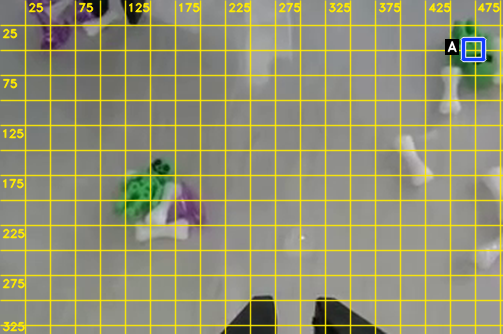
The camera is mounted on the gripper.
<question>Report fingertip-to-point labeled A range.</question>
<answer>17.8 cm</answer>
